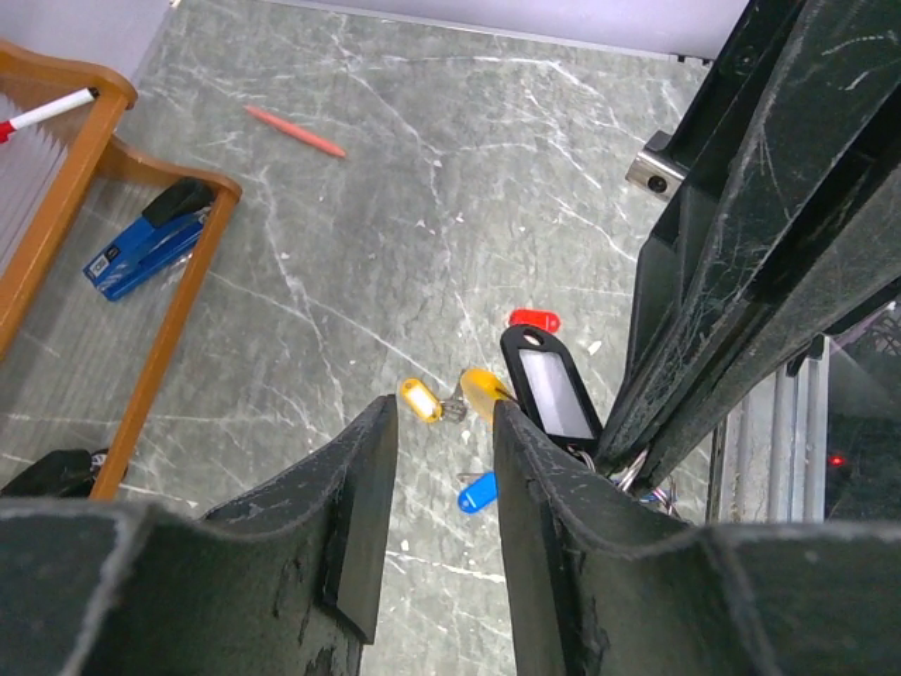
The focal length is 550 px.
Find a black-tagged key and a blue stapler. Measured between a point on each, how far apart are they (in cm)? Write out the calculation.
Black-tagged key: pixel (551, 397), depth ≈ 14.0 cm
Blue stapler: pixel (141, 254), depth ≈ 54.8 cm
Offset in the image plane ≈ 35.0 cm
Depth offset = 54.8 - 14.0 = 40.8 cm
Total distance = √(offset in the image plane² + depth offset²) = √(35.0² + 40.8²) = 53.8 cm
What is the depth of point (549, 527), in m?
0.080
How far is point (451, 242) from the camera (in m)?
0.579
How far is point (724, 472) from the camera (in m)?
0.497
